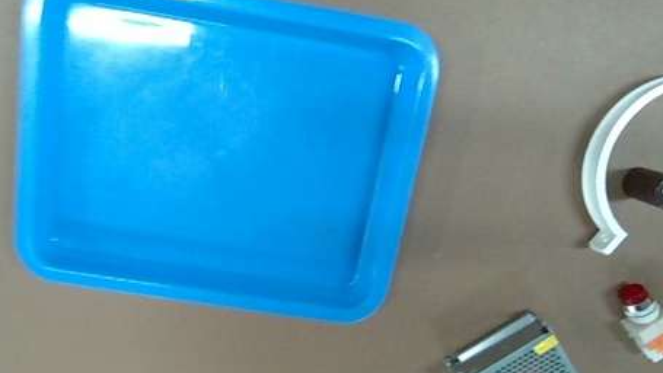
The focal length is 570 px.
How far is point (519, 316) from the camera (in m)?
0.56
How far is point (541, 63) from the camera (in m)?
0.49
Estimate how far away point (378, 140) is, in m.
0.50
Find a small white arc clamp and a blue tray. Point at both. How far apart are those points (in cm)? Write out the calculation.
Small white arc clamp: at (609, 238), depth ~ 51.8 cm
Blue tray: at (220, 143), depth ~ 49.6 cm
Difference in the image plane ~ 36.6 cm
Depth difference = 51.8 - 49.6 = 2.2 cm
Total distance = sqrt(difference in the image plane**2 + depth difference**2) = sqrt(36.6**2 + 2.2**2) = 36.7 cm
